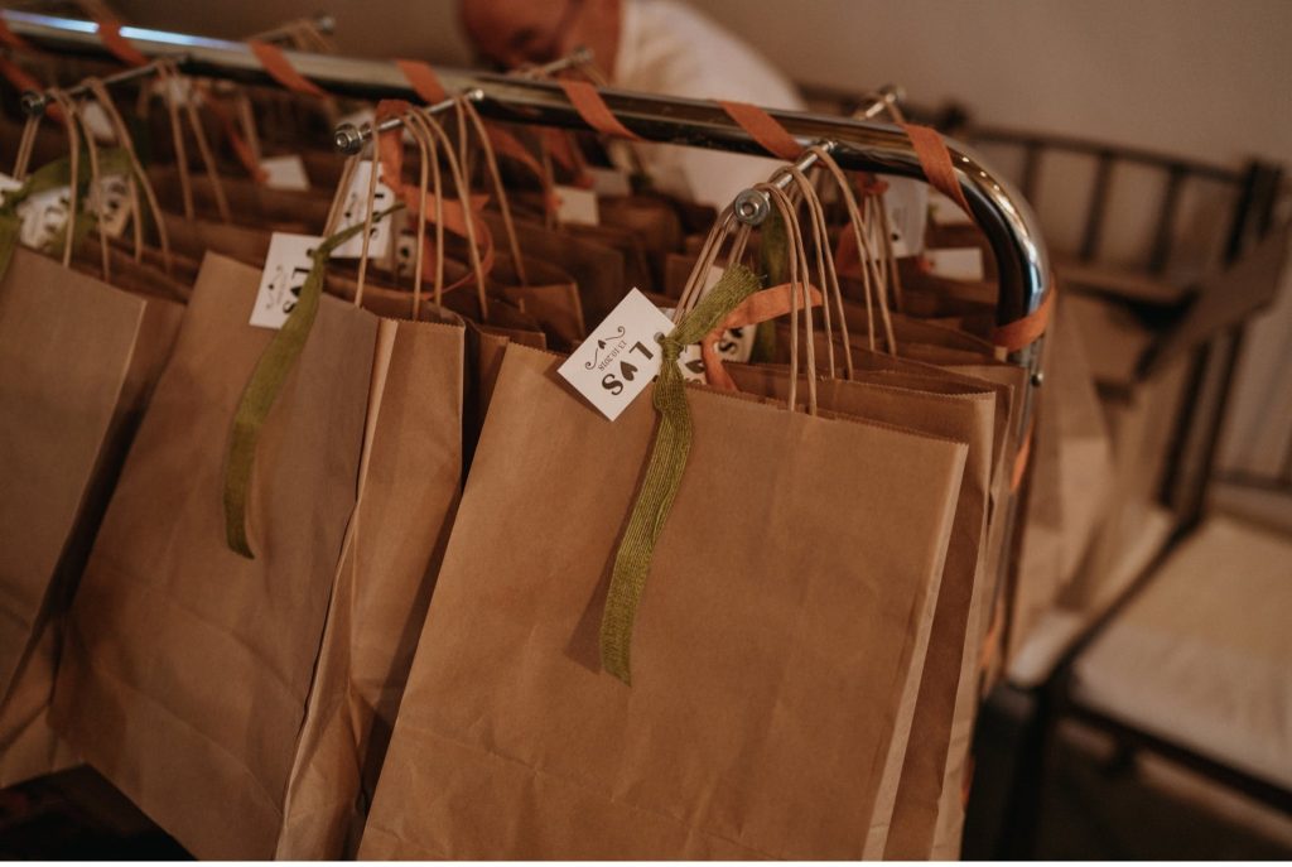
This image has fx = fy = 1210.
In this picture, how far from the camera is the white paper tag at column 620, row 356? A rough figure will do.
54 centimeters.
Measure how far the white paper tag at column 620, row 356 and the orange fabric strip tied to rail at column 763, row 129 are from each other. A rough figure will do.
15 centimeters.
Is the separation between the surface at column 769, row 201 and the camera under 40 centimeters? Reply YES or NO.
NO.
